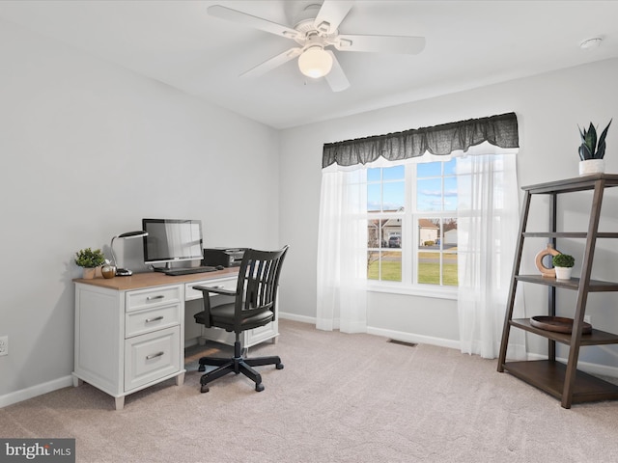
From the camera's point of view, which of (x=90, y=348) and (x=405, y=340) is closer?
(x=90, y=348)

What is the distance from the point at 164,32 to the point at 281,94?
126cm

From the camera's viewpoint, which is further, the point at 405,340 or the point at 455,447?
the point at 405,340

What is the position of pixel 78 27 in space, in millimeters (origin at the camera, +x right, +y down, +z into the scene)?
(-1559, -1383, 2248)

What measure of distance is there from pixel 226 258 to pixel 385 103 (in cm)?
232

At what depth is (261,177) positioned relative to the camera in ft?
13.9

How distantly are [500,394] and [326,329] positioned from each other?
6.23ft

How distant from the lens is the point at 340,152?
389 centimetres

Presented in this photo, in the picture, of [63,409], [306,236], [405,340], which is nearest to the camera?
[63,409]

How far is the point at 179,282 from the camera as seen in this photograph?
2443mm

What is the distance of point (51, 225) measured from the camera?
2359mm

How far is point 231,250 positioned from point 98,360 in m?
1.37

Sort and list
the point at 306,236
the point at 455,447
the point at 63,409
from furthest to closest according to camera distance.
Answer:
the point at 306,236 > the point at 63,409 > the point at 455,447

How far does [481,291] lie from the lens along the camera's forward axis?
10.1ft

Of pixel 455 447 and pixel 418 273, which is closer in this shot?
pixel 455 447

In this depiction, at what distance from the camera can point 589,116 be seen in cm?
270

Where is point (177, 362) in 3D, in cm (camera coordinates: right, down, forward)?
(-97, 96, 243)

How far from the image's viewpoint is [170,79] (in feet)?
9.87

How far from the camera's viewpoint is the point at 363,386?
246 centimetres

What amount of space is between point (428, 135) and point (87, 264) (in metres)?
3.19

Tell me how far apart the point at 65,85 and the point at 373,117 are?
2.84 m

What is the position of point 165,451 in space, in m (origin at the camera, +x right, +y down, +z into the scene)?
(-0.74, 1.14, 1.71)

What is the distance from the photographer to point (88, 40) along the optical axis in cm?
241
